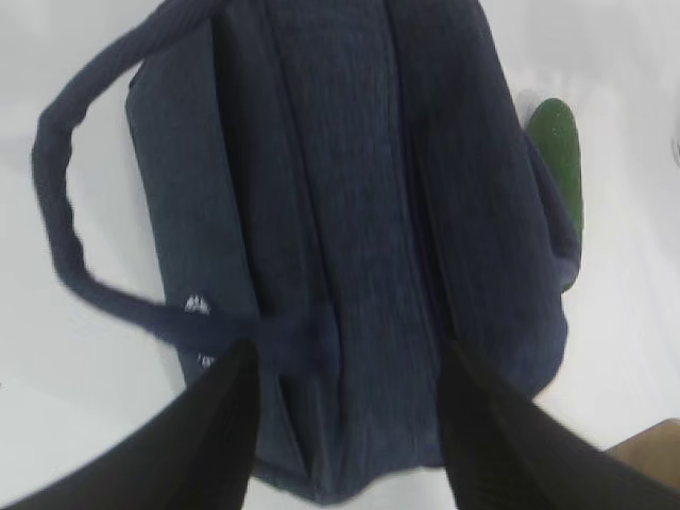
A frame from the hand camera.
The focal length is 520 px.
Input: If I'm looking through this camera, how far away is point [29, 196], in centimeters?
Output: 28.9 cm
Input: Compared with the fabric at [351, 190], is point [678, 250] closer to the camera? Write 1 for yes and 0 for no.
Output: 0
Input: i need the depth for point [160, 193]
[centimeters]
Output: 27.4 cm
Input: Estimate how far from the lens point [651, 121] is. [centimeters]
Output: 55.0 cm
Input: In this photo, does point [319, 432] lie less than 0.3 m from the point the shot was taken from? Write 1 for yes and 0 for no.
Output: 1
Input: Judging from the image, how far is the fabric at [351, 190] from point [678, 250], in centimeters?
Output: 49.3 cm
